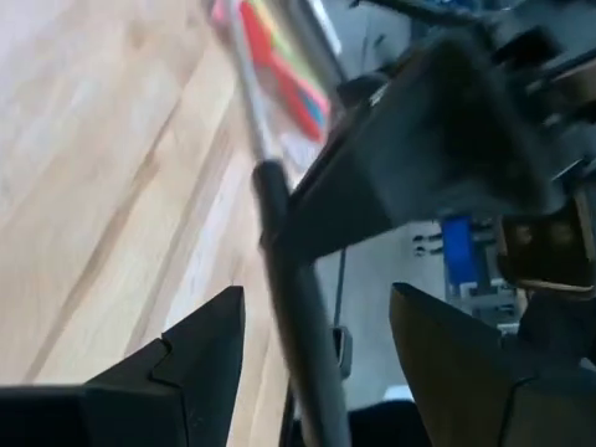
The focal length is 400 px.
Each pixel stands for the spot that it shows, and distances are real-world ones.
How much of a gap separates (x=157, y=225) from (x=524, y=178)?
229 millimetres

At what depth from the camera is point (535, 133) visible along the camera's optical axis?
0.371ft

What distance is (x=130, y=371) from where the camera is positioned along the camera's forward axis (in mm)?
61

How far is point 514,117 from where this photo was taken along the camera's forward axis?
112 mm

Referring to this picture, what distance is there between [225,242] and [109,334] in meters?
0.13

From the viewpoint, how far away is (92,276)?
22.5 centimetres

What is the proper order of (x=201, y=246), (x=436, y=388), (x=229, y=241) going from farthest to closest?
(x=229, y=241), (x=201, y=246), (x=436, y=388)

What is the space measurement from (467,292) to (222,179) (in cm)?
339.2

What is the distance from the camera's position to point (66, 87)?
23.5 centimetres

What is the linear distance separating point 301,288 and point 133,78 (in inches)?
9.21

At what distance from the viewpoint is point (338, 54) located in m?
0.66

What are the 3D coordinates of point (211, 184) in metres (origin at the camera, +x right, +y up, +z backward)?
(-0.074, 0.033, -0.340)

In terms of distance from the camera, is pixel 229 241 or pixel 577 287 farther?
pixel 229 241

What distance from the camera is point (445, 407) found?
0.08 metres

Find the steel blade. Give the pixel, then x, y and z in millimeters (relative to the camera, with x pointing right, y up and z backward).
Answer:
(246,75), at (-56, 159, -429)

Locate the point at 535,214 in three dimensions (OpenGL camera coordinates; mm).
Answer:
(68, 3, -119)

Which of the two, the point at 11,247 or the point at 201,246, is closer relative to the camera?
the point at 11,247

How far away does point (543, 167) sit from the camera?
11.3cm
